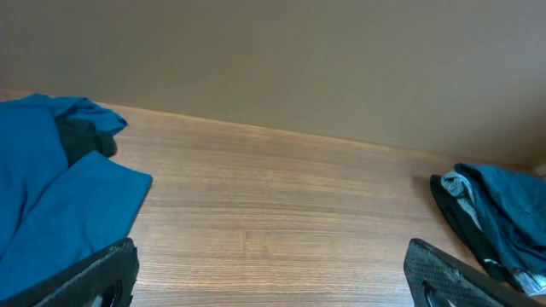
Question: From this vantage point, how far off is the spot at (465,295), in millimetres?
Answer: The camera is 66 mm from the spot at (465,295).

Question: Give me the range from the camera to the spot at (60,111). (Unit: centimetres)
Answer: Roughly 53.5 cm from the viewpoint.

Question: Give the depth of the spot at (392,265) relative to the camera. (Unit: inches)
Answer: Close to 20.7 in.

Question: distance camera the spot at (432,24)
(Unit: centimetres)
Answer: Close to 50.6 cm.

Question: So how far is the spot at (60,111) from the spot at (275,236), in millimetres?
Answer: Around 481 mm.

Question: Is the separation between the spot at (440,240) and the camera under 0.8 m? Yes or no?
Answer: yes

